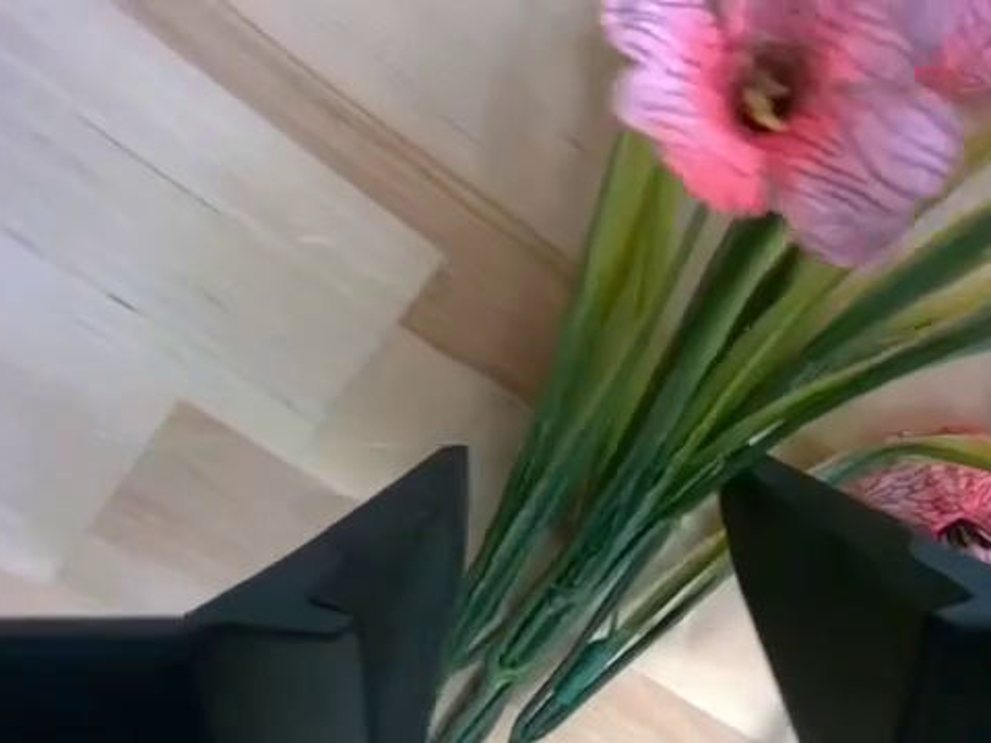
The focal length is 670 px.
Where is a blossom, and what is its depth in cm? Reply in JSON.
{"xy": [791, 120], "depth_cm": 7.6}
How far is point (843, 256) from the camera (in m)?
0.078
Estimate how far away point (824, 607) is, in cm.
7.7
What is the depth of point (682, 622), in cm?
12.7
